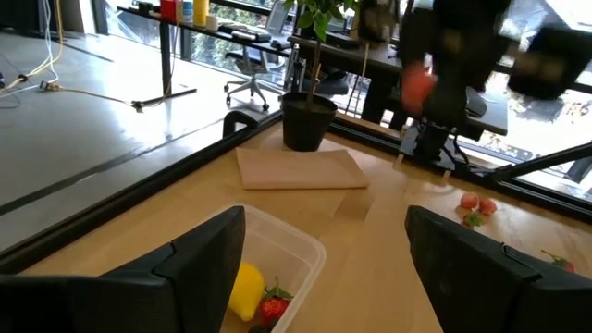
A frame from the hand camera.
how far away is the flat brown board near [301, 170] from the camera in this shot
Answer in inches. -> 21.6 inches.
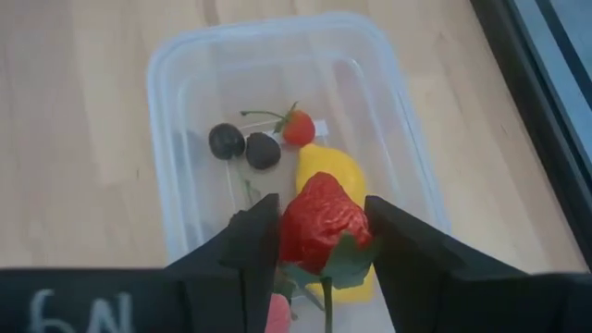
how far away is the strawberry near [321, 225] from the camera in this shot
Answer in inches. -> 3.6 inches.
